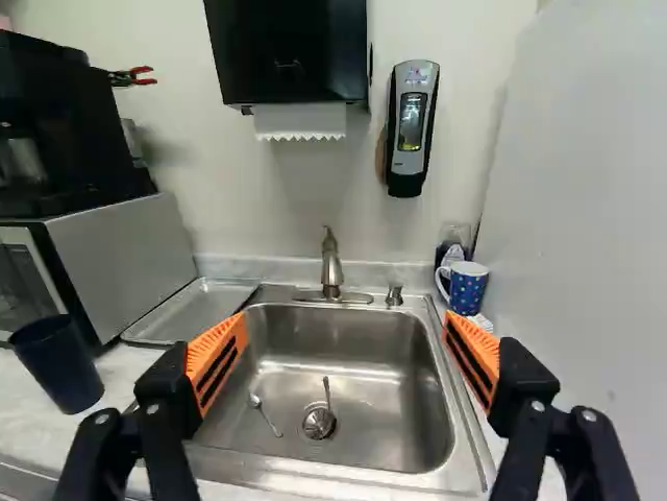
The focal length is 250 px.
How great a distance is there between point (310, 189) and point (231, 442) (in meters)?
0.702

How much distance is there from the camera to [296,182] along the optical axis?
0.767 meters

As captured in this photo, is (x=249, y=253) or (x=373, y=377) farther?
(x=249, y=253)

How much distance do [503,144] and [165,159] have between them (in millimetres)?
967

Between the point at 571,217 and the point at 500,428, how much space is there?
396 millimetres

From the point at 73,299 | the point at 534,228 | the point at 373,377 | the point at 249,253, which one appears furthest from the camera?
the point at 249,253

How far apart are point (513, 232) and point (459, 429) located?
0.401 meters

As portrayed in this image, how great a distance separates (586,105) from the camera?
34.5 cm

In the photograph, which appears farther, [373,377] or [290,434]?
[373,377]

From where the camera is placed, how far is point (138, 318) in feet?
2.124

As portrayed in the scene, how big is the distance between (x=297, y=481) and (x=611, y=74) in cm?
69.1

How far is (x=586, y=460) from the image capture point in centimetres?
8.7

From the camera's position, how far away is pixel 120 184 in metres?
0.613

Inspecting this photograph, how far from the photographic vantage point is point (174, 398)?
108 mm

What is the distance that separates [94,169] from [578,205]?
0.939m

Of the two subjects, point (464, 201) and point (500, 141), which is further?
point (464, 201)

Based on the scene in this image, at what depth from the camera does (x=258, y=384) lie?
0.736 meters

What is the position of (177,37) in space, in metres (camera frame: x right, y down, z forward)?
(-0.439, -0.594, 0.640)

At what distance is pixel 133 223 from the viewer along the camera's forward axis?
0.623 meters

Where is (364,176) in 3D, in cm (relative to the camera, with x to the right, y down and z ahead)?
(6.3, -24.9, 74.0)

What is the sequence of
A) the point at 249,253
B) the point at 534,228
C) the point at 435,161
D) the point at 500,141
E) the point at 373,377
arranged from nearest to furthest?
the point at 534,228
the point at 500,141
the point at 435,161
the point at 373,377
the point at 249,253

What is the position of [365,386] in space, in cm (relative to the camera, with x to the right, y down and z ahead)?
(6.5, 36.9, 72.8)

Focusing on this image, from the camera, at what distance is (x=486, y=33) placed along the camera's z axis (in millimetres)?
560
